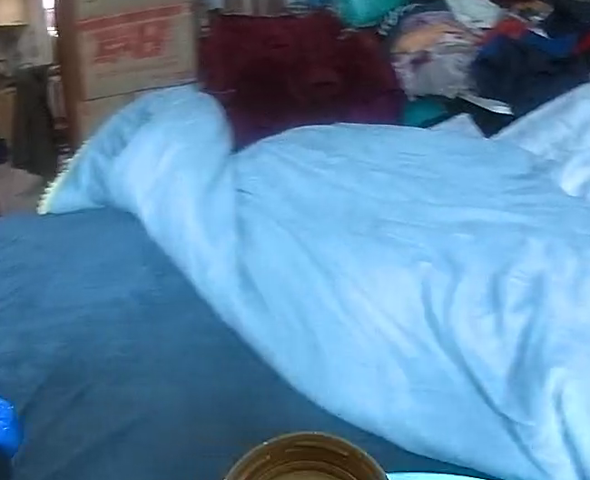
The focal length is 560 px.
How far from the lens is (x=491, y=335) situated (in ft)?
1.832

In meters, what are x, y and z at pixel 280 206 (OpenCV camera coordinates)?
(-0.026, -0.058, 0.977)

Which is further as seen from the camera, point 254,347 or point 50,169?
point 50,169

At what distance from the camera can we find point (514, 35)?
1499 millimetres

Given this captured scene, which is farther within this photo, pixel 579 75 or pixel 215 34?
pixel 215 34

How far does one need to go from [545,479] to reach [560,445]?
0.036 meters

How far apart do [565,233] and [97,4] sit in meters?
1.594

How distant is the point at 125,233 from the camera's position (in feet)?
3.826

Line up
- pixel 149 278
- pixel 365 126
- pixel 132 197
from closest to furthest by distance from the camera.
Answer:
pixel 149 278 < pixel 132 197 < pixel 365 126

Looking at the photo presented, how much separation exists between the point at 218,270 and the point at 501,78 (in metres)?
1.083

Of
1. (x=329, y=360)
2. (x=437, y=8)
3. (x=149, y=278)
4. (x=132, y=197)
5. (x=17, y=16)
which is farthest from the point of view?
(x=17, y=16)

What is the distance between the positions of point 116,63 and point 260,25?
0.476m

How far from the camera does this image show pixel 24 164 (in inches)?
148.81

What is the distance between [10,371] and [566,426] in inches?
27.02

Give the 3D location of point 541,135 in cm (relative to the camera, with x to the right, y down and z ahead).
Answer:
(59.7, -28.9, 128.5)

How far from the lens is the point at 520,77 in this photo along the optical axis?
1.411 meters

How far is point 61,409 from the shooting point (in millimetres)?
605

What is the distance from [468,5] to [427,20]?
0.502ft

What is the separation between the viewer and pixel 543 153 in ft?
4.064

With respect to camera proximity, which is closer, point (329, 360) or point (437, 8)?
point (329, 360)

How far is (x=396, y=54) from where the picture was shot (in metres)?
1.739

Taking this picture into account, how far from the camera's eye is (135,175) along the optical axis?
1.084m

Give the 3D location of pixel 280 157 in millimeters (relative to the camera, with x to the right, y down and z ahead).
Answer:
(-31, -178, 1195)
